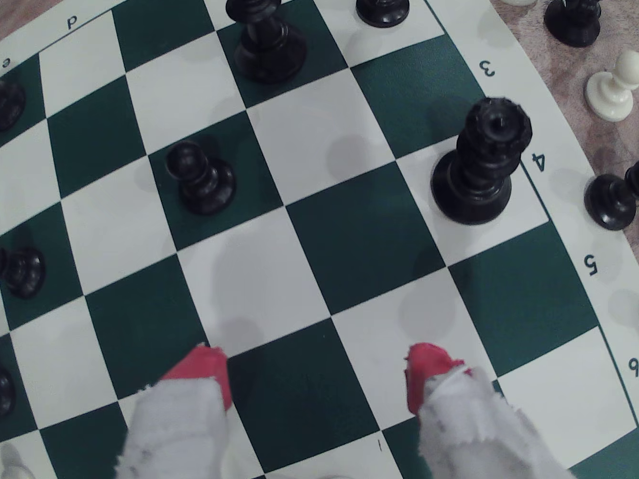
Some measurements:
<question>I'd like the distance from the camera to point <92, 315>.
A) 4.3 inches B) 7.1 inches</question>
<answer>B</answer>
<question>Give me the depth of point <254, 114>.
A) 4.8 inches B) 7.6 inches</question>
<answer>B</answer>
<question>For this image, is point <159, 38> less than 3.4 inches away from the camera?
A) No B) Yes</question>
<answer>A</answer>
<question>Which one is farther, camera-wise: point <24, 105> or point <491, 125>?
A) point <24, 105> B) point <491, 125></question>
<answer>A</answer>
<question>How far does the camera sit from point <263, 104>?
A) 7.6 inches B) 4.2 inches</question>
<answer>A</answer>
